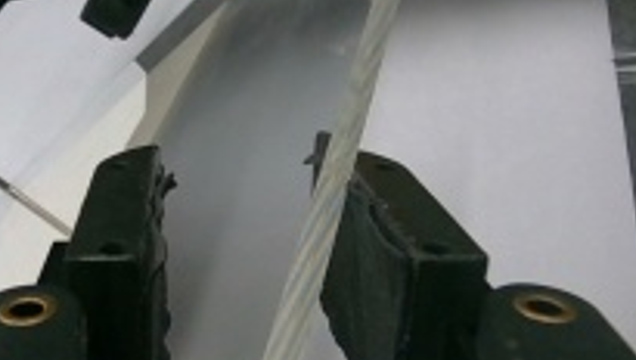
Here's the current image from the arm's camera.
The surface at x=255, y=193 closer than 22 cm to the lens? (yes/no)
No
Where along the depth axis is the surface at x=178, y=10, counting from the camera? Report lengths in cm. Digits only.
53.0
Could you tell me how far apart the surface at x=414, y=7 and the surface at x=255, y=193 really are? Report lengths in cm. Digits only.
17.1
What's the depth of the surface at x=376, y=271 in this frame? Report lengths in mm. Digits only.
91
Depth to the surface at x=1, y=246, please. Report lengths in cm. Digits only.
37.1
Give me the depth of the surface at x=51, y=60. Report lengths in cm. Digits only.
53.0
